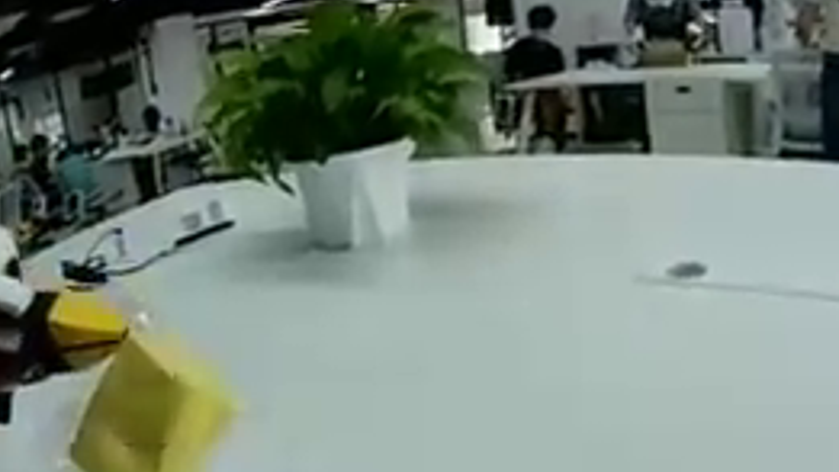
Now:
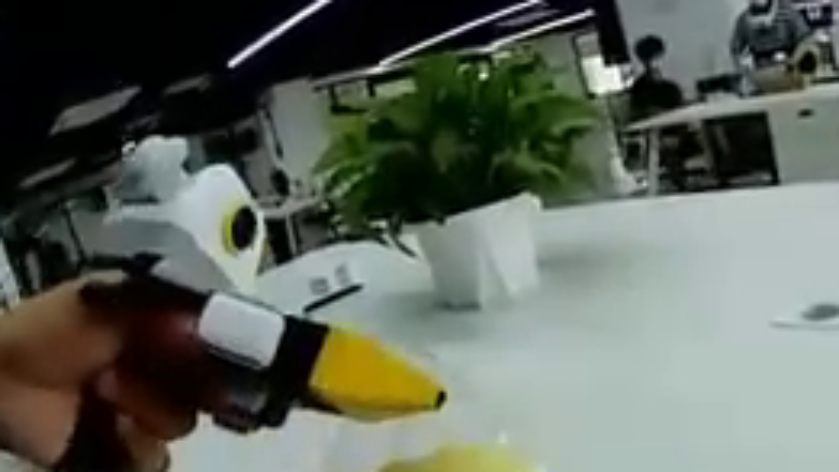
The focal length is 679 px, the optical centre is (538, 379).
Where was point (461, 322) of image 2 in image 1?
[331, 261]
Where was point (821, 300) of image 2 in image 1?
[686, 259]
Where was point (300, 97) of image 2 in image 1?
[181, 34]
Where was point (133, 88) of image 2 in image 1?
[18, 14]
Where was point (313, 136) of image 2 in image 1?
[188, 75]
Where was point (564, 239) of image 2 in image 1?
[435, 188]
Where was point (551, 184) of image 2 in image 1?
[431, 133]
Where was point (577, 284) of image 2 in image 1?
[445, 232]
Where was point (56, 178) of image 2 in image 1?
out of view
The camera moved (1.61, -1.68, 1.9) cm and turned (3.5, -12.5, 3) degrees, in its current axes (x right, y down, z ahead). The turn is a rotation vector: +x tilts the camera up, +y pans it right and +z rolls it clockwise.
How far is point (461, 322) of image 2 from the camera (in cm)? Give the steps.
In image 1: (331, 261)
Lens distortion: too large to triangulate
Depth: about 83.3 cm
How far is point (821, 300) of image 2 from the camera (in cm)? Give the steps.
In image 1: (686, 259)
Lens distortion: too large to triangulate
Depth: about 60.7 cm
